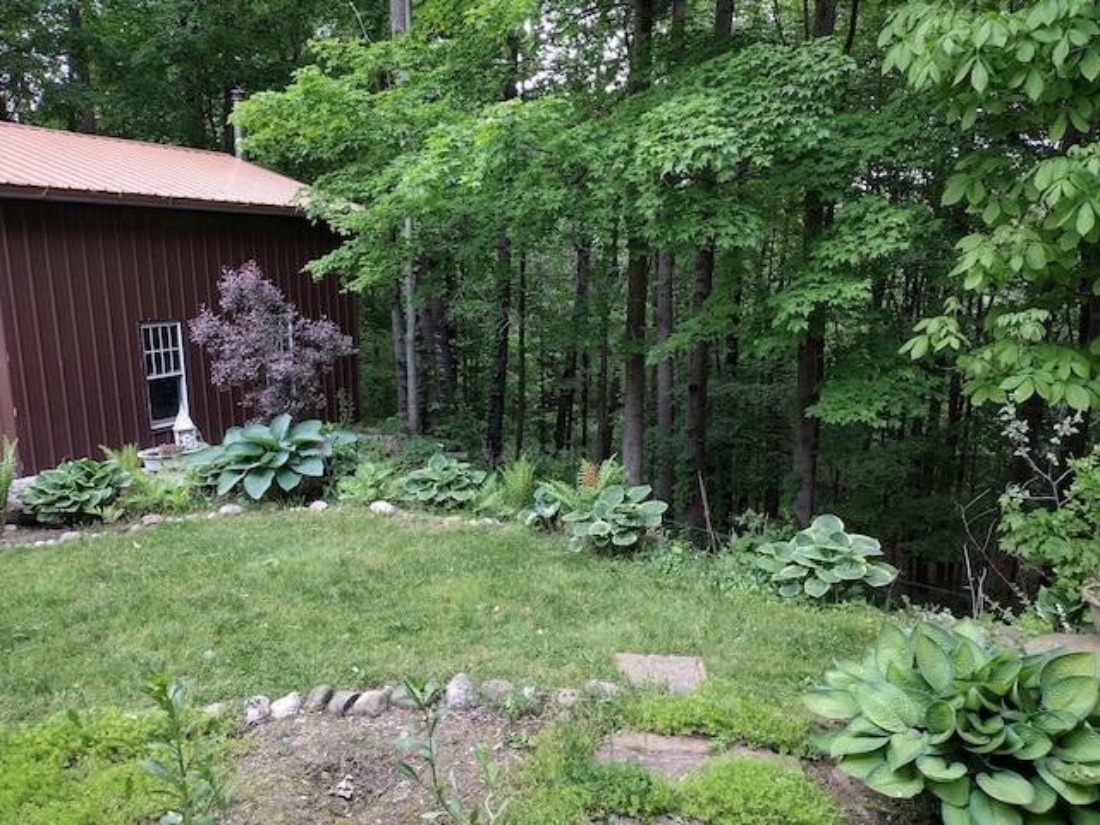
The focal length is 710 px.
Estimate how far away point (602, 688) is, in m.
2.97
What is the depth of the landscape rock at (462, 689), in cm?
294.7
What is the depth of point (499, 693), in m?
2.97
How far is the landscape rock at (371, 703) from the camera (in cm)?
289.8
